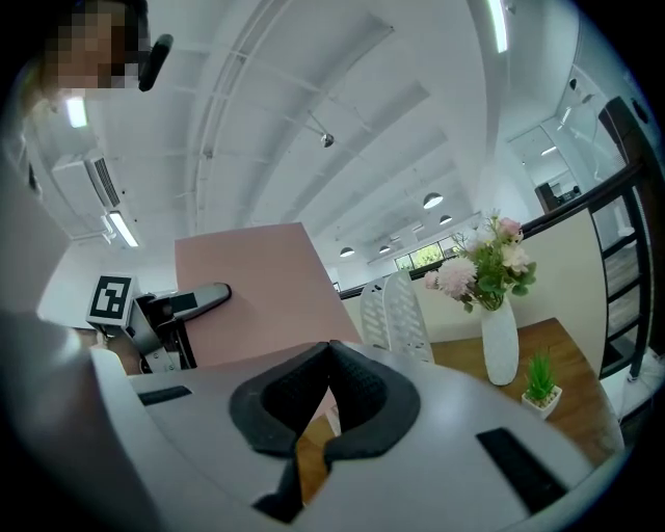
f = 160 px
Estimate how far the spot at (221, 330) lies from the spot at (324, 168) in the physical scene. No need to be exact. about 3.6 metres
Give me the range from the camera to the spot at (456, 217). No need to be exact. about 4.7 metres
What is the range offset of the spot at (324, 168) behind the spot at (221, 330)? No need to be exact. about 3.0 metres
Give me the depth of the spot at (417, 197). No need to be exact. about 4.4 metres
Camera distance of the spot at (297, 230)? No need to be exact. about 0.3 metres
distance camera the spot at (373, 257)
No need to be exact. about 6.9 metres
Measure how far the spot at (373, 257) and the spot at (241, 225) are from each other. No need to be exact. about 5.4 metres
